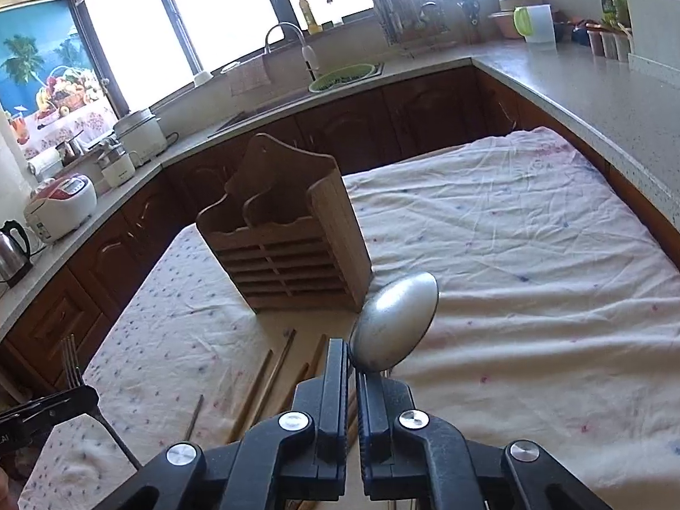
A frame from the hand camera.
- To grasp the spoon located at (396,317), what opening width is needed (centimetres)? Leave out the unit.
= 2.2
- Could you tell me how long the spoon located at (396,317) is in the real world (centimetres)? Leave out the unit.
= 3.9
- Looking at this photo, what's the depth of the sink tap located at (310,60) (centimetres)? Leave out the unit.
= 158.4
- Of the spoon located at (396,317) and the rice cooker located at (66,203), which lies nearer to the camera?
= spoon
